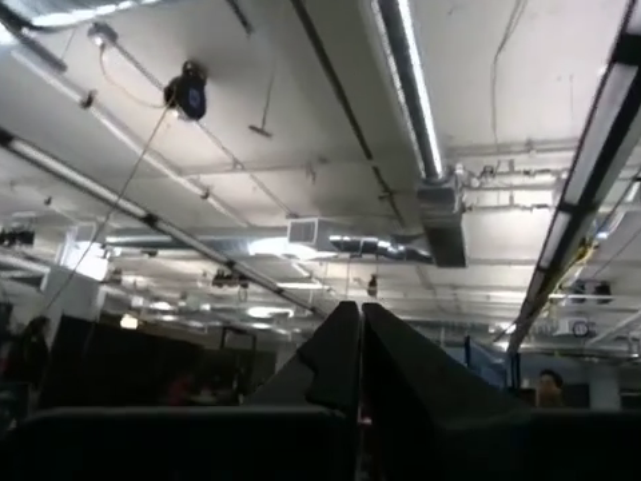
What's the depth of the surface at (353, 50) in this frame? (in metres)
About 2.571 m
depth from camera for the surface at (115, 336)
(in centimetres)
About 420.5 cm
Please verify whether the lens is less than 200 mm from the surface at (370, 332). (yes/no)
Yes
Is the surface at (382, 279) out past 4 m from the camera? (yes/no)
Yes
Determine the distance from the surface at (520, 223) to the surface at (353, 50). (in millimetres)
About 2355 mm
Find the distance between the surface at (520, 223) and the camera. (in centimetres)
About 395.4 cm
